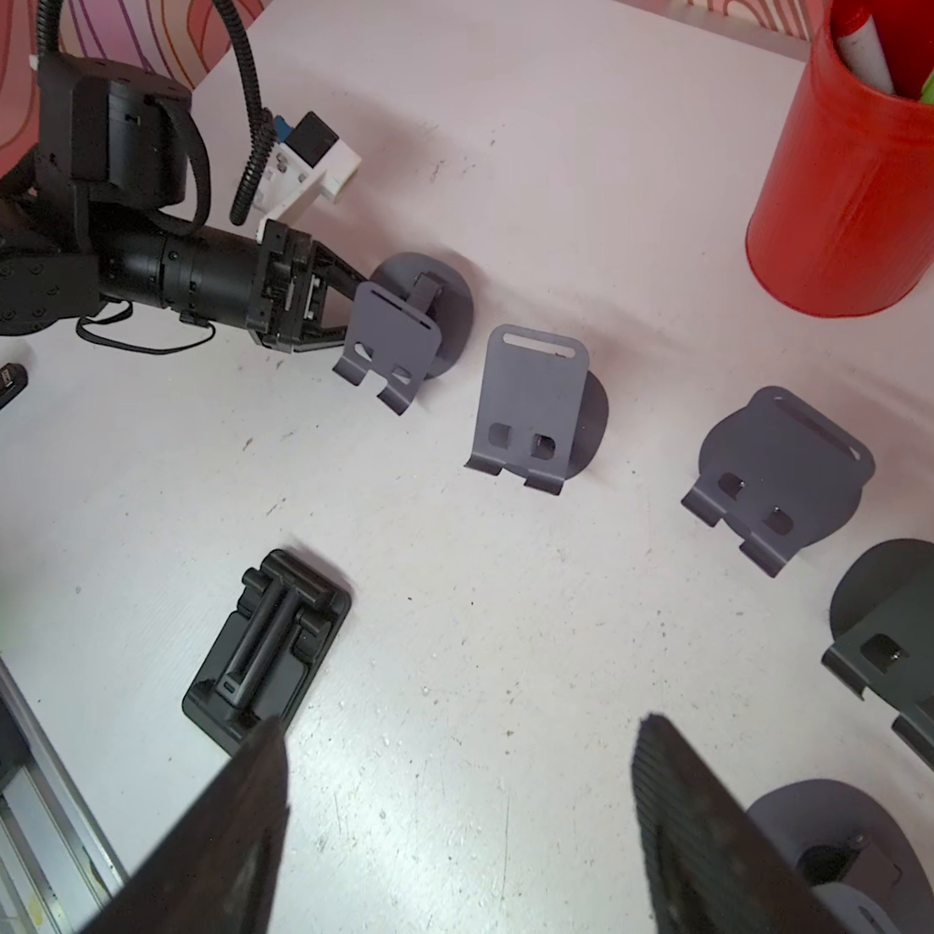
In this picture, how far from the camera is the grey metal phone stand near (785, 469)?
(1) 1156 mm (2) 574 mm (3) 141 mm (4) 285 mm
4

Where does the grey metal phone stand near (785, 469) sit laterally compared with the fingertips?
(1) 157 mm right (2) 157 mm left
1

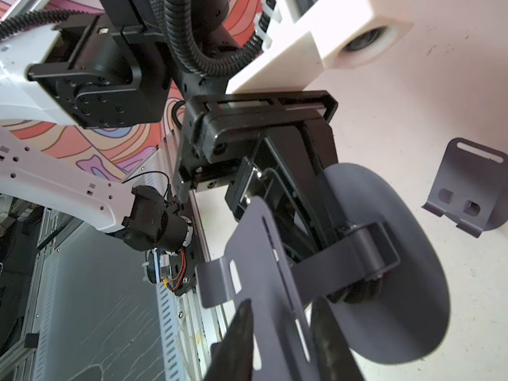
In this picture, how far from the camera is the grey metal phone stand near (474, 194)?
(1) 309 mm (2) 196 mm
1

Where does the grey metal phone stand near (474, 194) sit laterally compared with the fingertips?
(1) 199 mm left (2) 199 mm right
2

